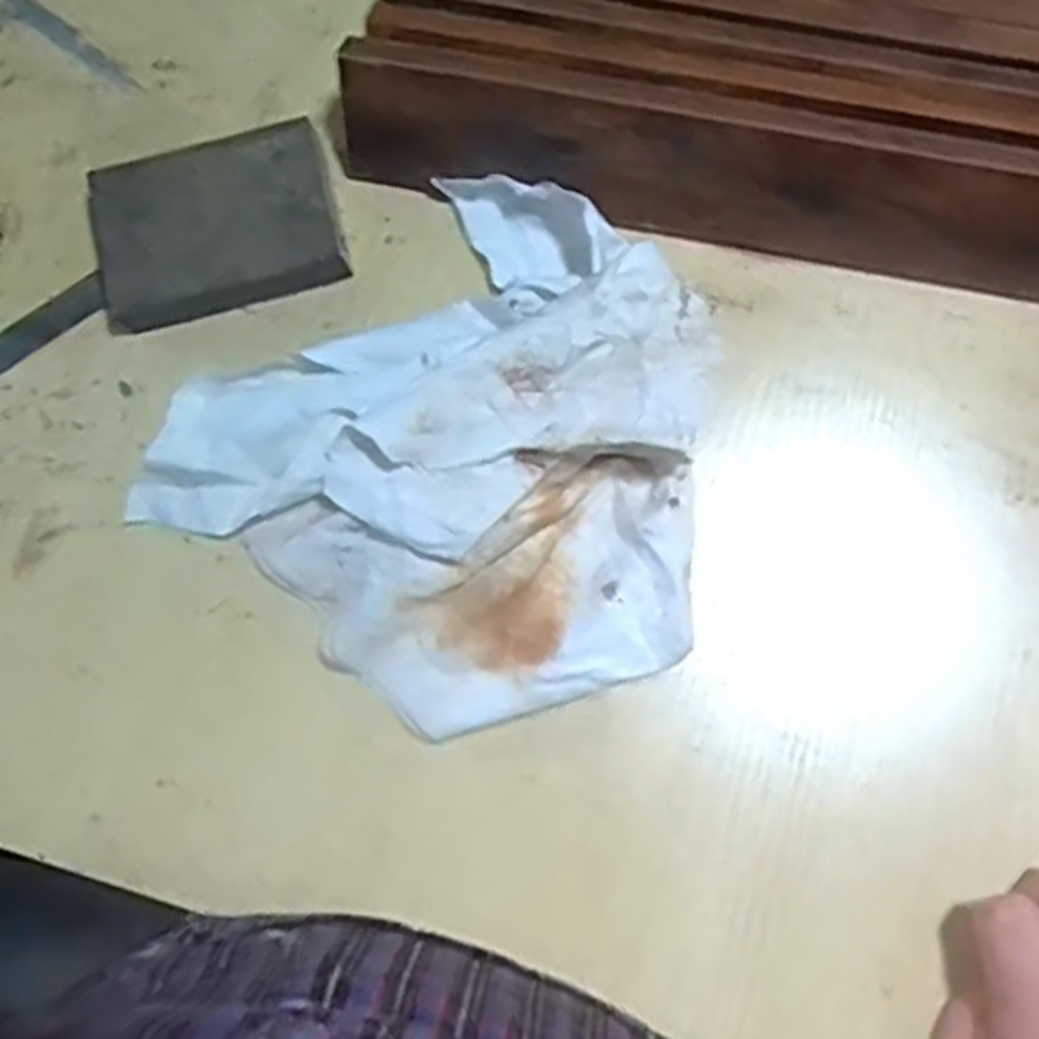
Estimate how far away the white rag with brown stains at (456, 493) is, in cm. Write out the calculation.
Endpoints: (273, 366), (678, 666)
Actual span ~ 19.9 cm
Span in pixels = sqrt((678 - 273)**2 + (666 - 366)**2) = 504 px
Focal length ~ 1110 px
Distance from the camera = focal length * actual span / span in pixels = 1110 * 19.9 / 504 = 43.8 cm
